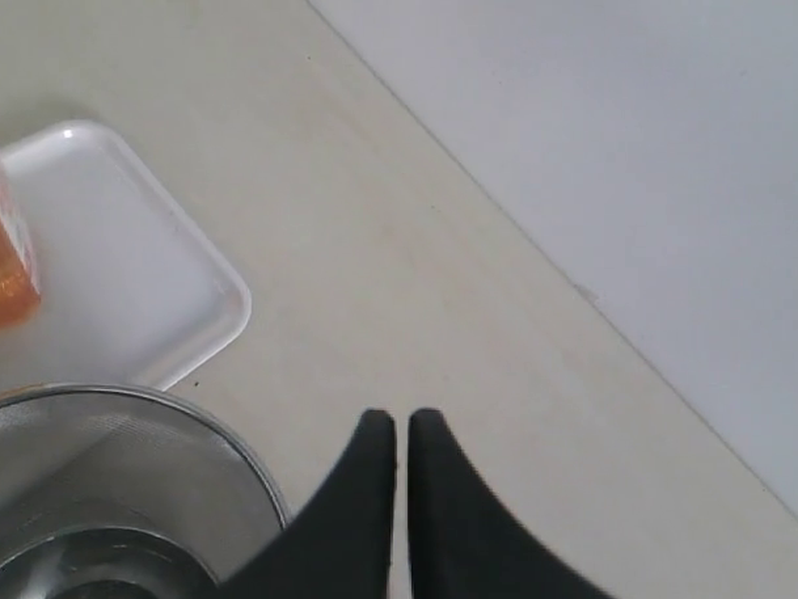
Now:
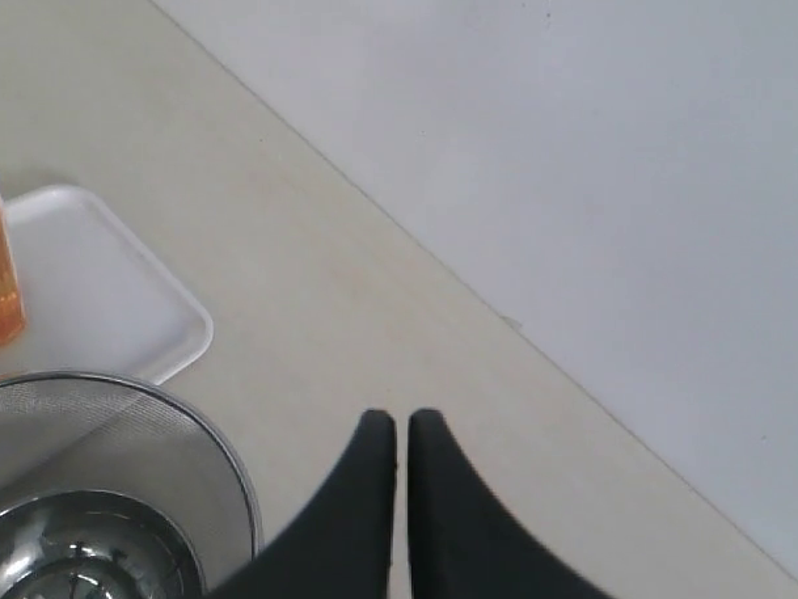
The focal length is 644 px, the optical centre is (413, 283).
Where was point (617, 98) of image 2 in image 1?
[771, 59]
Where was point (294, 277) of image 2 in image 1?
[340, 237]
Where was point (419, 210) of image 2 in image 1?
[488, 158]
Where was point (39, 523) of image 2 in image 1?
[57, 554]
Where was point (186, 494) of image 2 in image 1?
[219, 513]
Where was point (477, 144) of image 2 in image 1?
[569, 92]
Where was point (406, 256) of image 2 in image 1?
[469, 209]
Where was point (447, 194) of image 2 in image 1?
[524, 145]
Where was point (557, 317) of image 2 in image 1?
[642, 298]
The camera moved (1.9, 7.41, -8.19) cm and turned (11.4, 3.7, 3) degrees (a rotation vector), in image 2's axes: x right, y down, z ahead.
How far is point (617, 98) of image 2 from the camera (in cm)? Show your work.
In image 1: (771, 59)
Lens distortion: small
Without the rotation = (771, 59) rotated by (-11.4, -3.7, -3) degrees = (695, 184)
Disparity in y = 184 - 98 = 86 px
Pixels from centre = 184 - 283 = -99 px
Depth = (focal length · move down - pixels from centre · move ahead) / disparity = (644 · 7.41 - (-99) · (-8.19)) / 86 = (4772.04 - 810.81) / 86 = 3961.23 / 86 = 46.1 cm
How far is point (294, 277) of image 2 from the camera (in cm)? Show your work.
In image 1: (340, 237)
Lens distortion: small
Without the rotation = (340, 237) rotated by (-11.4, -3.7, -3) degrees = (298, 371)
Disparity in y = 371 - 277 = 94 px
Pixels from centre = 371 - 283 = 88 px
Depth = (focal length · move down - pixels from centre · move ahead) / disparity = (644 · 7.41 - 88 · (-8.19)) / 94 = (4772.04 - (-720.72)) / 94 = 5492.76 / 94 = 58.4 cm
